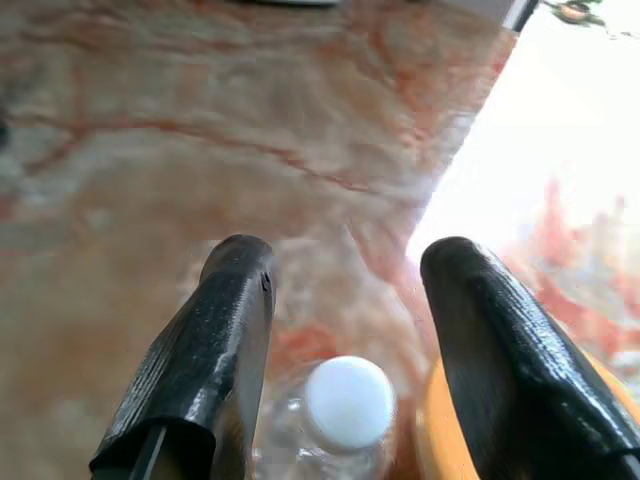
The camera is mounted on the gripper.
<question>Does the point at (370, 419) lie farther from the camera than the point at (487, 186)?</question>
<answer>no</answer>
<question>nearer the camera? the point at (129, 121) or the point at (70, 257)</question>
<answer>point at (70, 257)</answer>
<question>I want the one farther from the camera, the point at (286, 346) or the point at (375, 68).</question>
<answer>point at (375, 68)</answer>
<question>How far is the point at (15, 197) to the point at (370, 419) in meters?</question>
<answer>0.316</answer>
<question>How far is the point at (129, 121) from the point at (70, 257) in meters?</question>
<answer>0.154</answer>
<question>Measure the point at (375, 68) to the point at (286, 346), straight line. [meters]</question>
<answer>0.396</answer>
<question>Is the separation between the point at (15, 197) and the camera under 0.16 m?</question>
<answer>no</answer>
